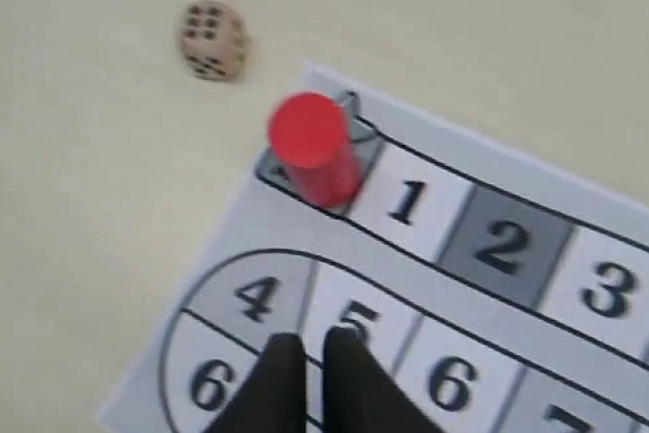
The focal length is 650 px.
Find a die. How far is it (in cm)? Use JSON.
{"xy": [211, 30], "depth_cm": 32.2}
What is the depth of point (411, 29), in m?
0.334
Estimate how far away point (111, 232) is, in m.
0.335
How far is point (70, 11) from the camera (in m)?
0.379
